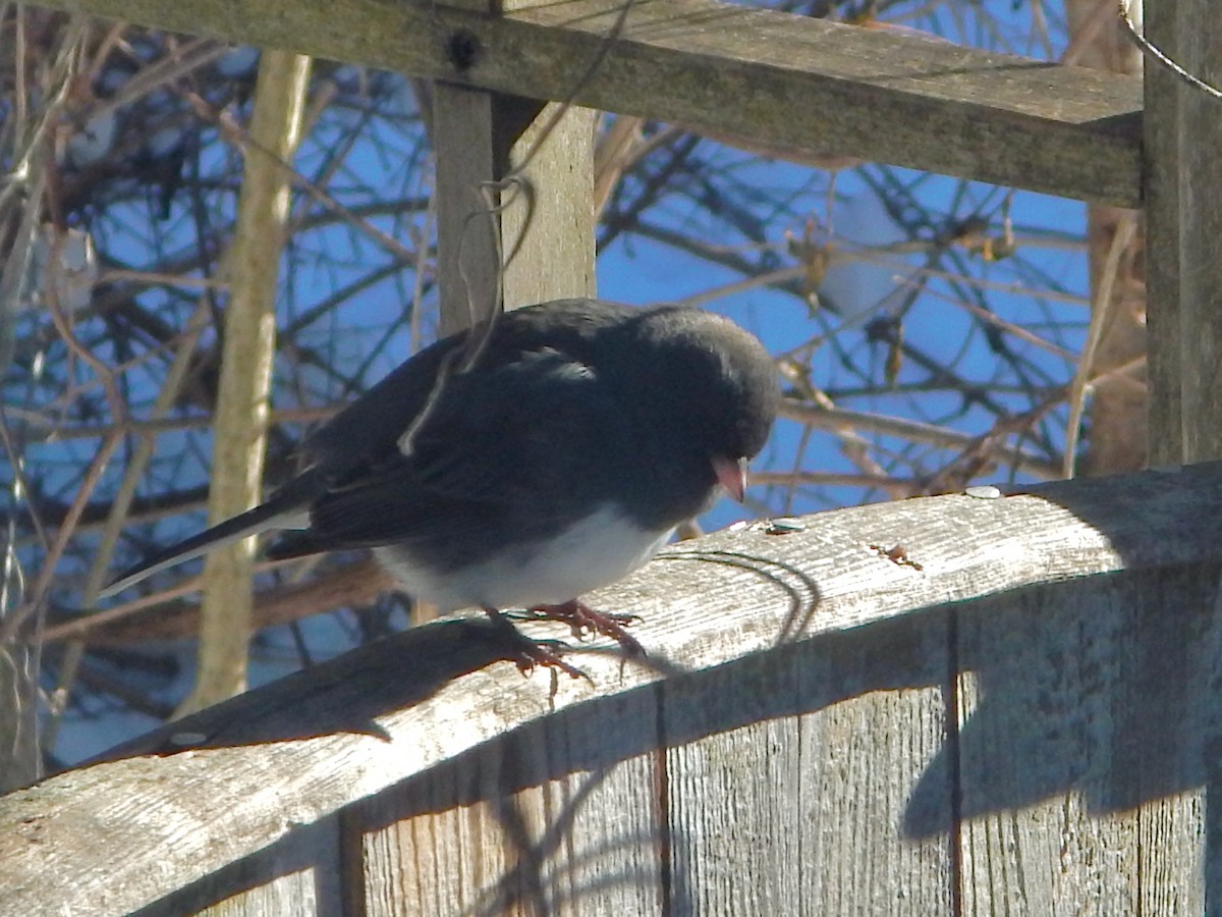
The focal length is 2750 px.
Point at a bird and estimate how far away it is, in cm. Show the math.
Location: (526, 460)
Opposite edges: (106, 587), (776, 381)
Size in the image = √((776 - 106)² + (587 - 381)²) = 701 px
Physical size ≈ 13.7 cm
Depth = focal length × physical size / size in the image = 2750 × 13.7 / 701 = 53.7 cm
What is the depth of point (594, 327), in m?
0.535
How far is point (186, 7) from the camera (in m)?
0.541
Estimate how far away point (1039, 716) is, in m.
0.450
